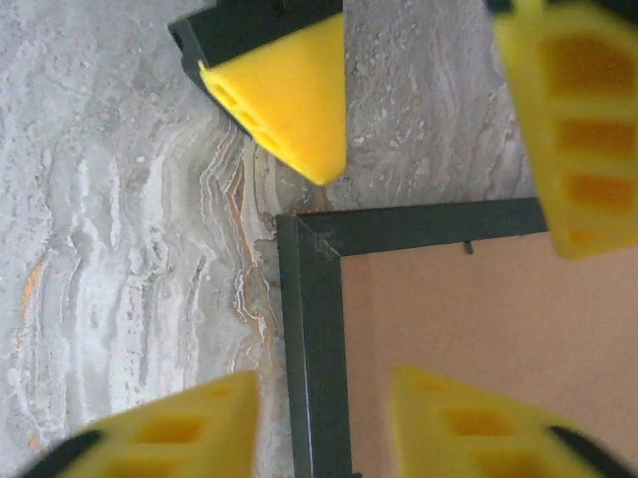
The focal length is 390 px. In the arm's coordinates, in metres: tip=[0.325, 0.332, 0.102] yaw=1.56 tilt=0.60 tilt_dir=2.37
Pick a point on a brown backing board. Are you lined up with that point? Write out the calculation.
Brown backing board: pixel (516, 321)
Spot straight below the gripper: (243, 319)
Error right in the image ≈ 0.147 m
Error up in the image ≈ -0.014 m
Image right, in the arm's axes = (cos(yaw), sin(yaw)) = (cos(1.56), sin(1.56)) = (0.011, 1.000)
Image up, in the arm's axes = (-sin(yaw), cos(yaw)) = (-1.000, 0.011)
Move = error right × image right + error up × image up = 0.147 × (0.011, 1.000) + (-0.014) × (-1.000, 0.011) = (0.016, 0.147) m
Goal = tip + move = (0.325, 0.332) + (0.016, 0.147) = (0.341, 0.479) m
Length of the move = √(0.016² + 0.147²) = 0.148 m
Lined up (within 0.02 m)? 0.148 ≥ 0.02, so no
